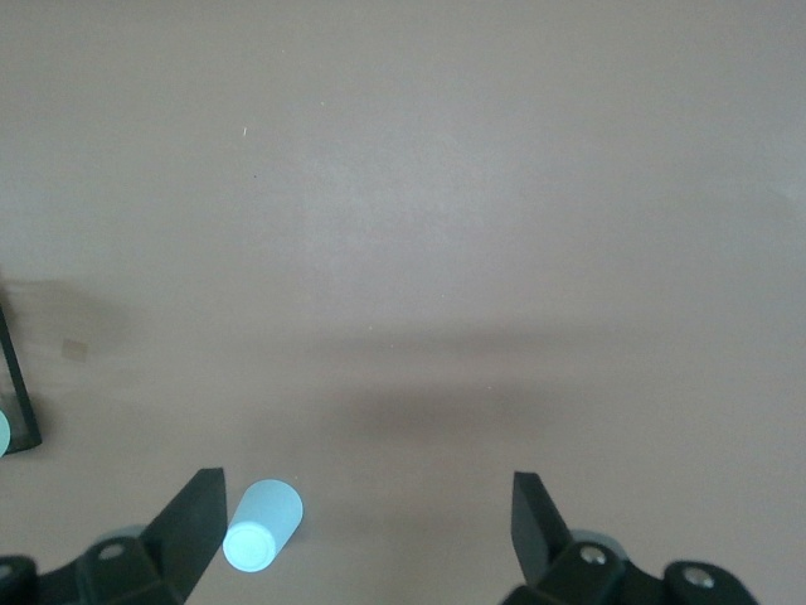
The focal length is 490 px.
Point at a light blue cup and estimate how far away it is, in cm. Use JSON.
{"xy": [267, 517], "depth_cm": 51.8}
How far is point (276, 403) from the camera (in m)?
0.575
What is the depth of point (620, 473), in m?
0.575
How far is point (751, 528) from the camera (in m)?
0.578
